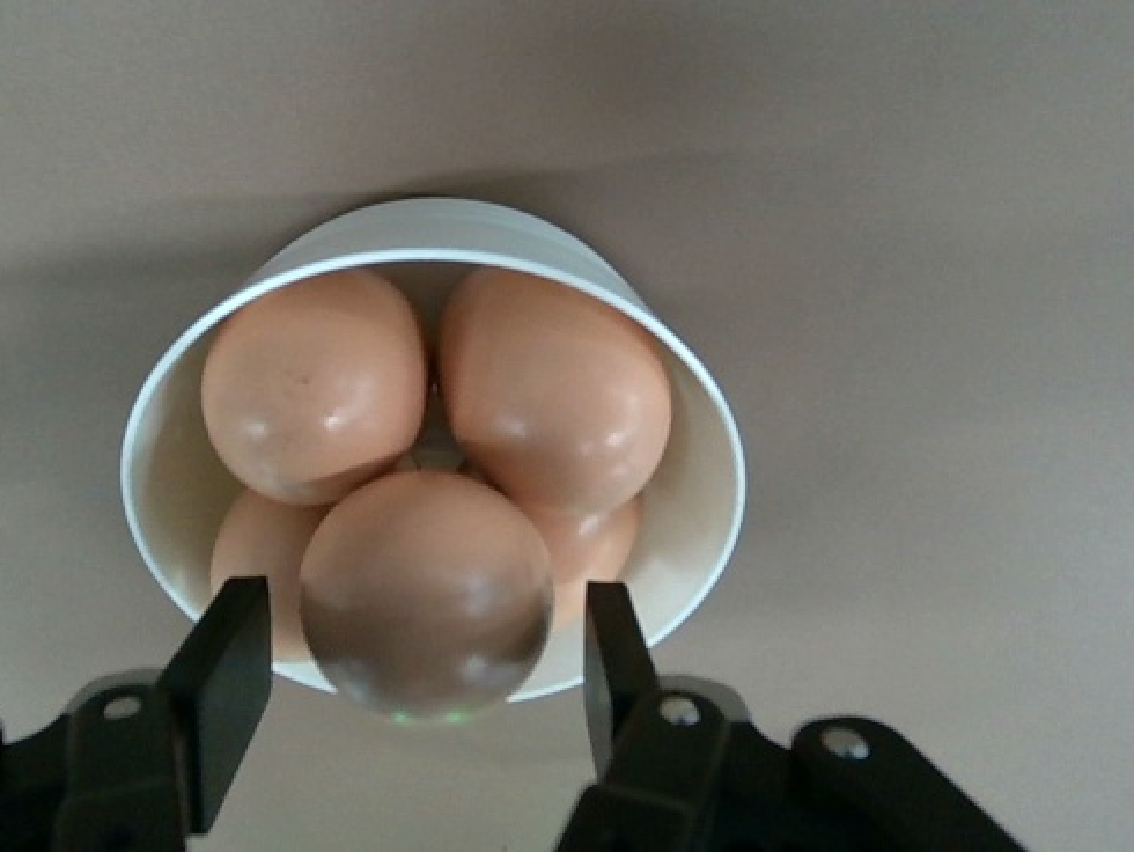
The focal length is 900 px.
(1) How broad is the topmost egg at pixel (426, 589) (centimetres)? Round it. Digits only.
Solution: 4
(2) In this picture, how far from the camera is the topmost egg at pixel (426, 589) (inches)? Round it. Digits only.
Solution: 6
